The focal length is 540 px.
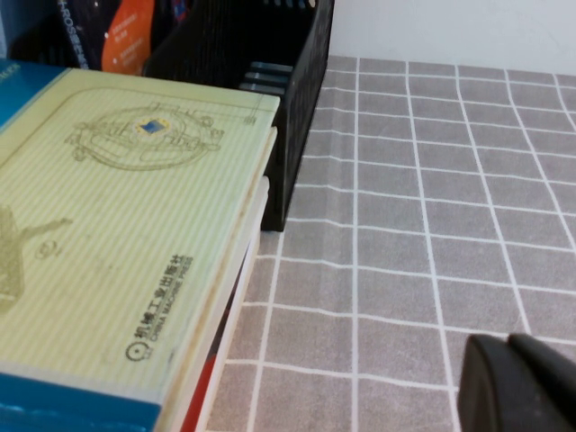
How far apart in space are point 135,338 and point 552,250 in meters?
0.305

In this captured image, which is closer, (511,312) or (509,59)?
(511,312)

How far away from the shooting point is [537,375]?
9.5cm

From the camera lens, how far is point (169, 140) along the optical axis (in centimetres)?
24.7

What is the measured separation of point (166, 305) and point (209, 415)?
0.350ft

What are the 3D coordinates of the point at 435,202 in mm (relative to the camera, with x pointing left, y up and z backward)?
(-110, 18, -402)

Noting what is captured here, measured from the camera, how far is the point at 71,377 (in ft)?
0.519

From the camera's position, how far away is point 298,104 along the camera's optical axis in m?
0.354

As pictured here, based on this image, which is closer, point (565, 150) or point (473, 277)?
point (473, 277)

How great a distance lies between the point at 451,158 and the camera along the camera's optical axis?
447mm

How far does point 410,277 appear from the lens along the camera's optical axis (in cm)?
34.4

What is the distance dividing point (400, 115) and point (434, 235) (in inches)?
6.23

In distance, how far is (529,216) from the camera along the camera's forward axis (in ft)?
1.304

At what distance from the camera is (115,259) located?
19.2 centimetres

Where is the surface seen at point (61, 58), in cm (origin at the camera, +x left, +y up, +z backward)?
(15.1, 11.4, -37.0)

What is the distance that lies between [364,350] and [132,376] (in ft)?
0.549

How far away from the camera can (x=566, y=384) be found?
9.2 cm

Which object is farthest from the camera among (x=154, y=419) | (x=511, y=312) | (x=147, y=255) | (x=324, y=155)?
(x=324, y=155)

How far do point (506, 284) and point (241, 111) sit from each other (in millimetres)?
200

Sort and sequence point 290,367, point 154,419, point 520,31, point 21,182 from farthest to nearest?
point 520,31 → point 290,367 → point 21,182 → point 154,419

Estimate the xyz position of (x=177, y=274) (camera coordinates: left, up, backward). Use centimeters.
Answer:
(3.7, -1.6, -18.9)

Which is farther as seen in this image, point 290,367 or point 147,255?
point 290,367

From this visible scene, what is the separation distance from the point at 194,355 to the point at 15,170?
0.113 metres
